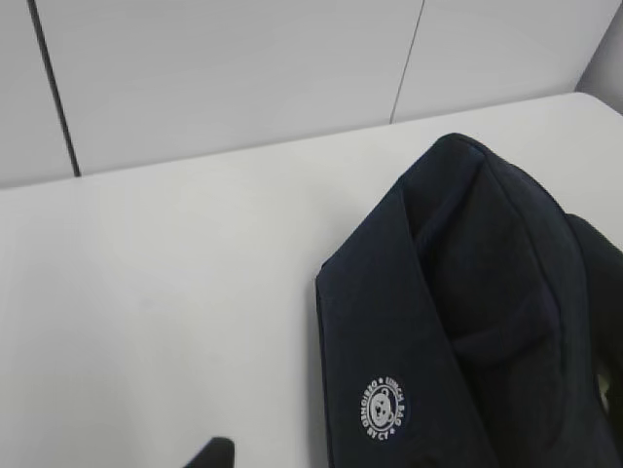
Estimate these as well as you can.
Check the photo: how much farther is point 160,142 than point 262,310? No need to be exact. Answer: About 108 mm
how far behind point 91,329, depth-wise, is point 360,118? No need to be exact. Answer: About 234 mm
Compute the depth of point 558,132 in camera coordinates. No need to be exact. Answer: About 652 mm
What is the depth value of point 180,279? No need to be exact. Answer: About 419 mm
Estimate depth: point 64,117. No need to be exact. Answer: About 450 mm
Find the real distance, not the image one, between point 160,142 and point 360,118. No need to be exact. Answer: About 251 mm
Work out how far point 180,279 is from point 91,329. No need to be exact. Answer: About 79 mm
